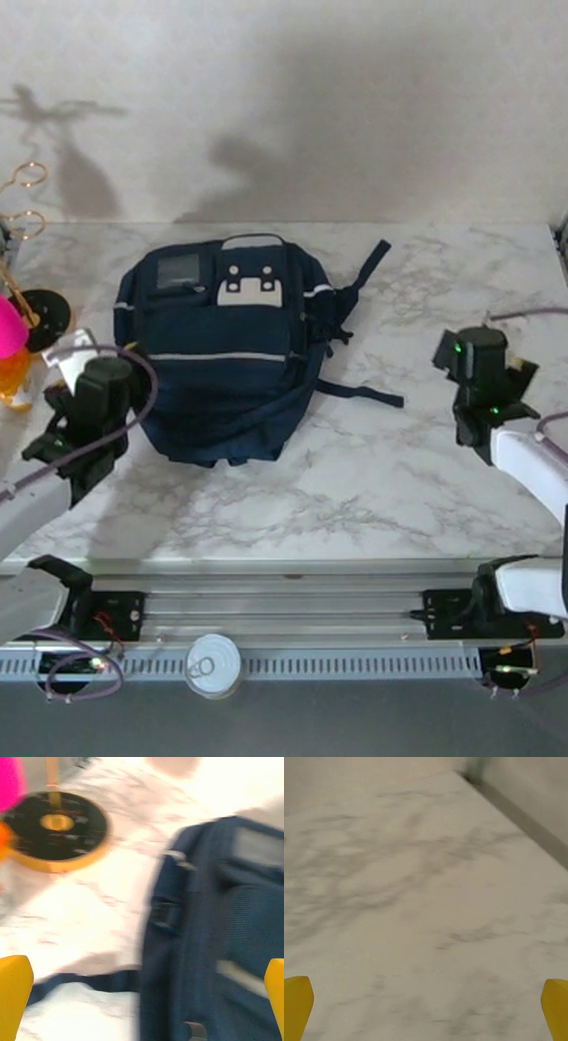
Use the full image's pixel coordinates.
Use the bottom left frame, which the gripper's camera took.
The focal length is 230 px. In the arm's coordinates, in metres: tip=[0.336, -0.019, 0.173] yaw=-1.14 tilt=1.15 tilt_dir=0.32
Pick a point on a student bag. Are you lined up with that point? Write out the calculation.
Student bag: at (242, 934)
Where the gripper would land if lowered vertically: (107, 1021)
Error right in the picture ≈ 0.103 m
Error up in the picture ≈ 0.063 m
Picture right, in the arm's axes = (cos(yaw), sin(yaw)) = (cos(-1.14), sin(-1.14)) = (0.418, -0.909)
Picture up, in the arm's axes = (-sin(yaw), cos(yaw)) = (0.909, 0.418)
Move = error right × picture right + error up × picture up = 0.103 × (0.418, -0.909) + 0.063 × (0.909, 0.418) = (0.100, -0.067) m
New position = tip + move = (0.336, -0.019) + (0.100, -0.067) = (0.436, -0.086) m
Distance to move = √(0.100² + (-0.067)²) = 0.120 m
Lined up (within 0.02 m)? 0.120 ≥ 0.02, so no
